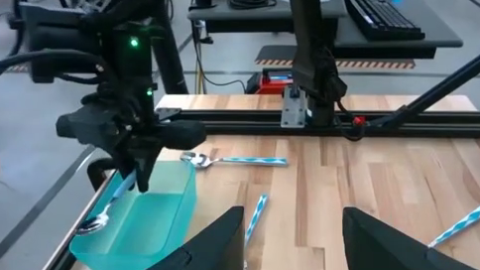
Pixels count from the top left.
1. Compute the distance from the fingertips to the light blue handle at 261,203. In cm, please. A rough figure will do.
42 centimetres
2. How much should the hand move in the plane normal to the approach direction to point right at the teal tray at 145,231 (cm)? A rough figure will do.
left by 20 centimetres and down by 21 centimetres
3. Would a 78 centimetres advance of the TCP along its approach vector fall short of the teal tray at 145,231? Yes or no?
no
